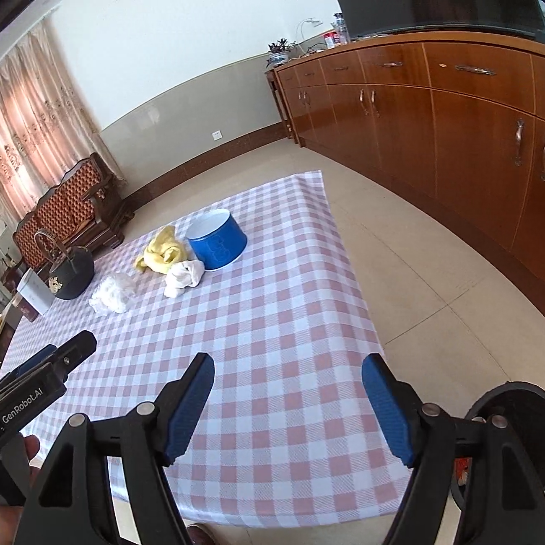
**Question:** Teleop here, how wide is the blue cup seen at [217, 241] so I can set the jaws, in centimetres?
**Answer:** 6.8 centimetres

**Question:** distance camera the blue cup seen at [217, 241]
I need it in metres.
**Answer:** 0.318 metres

